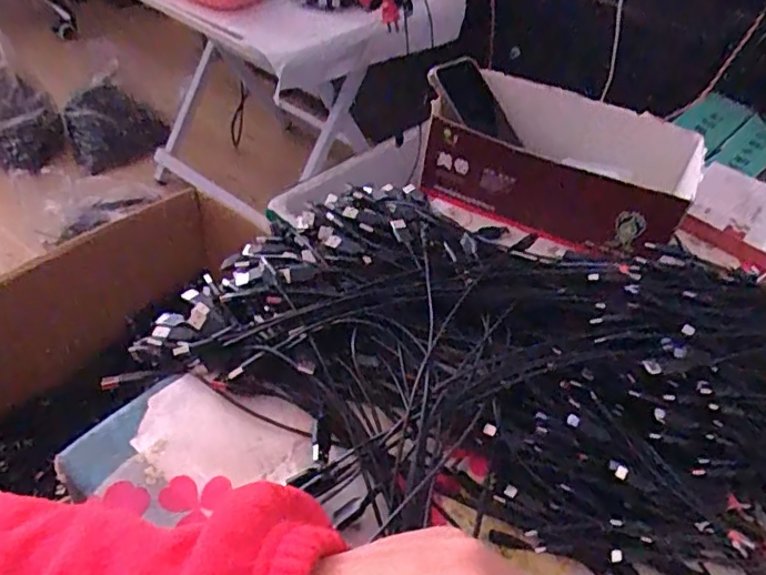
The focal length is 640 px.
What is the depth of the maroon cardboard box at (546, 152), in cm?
66.4
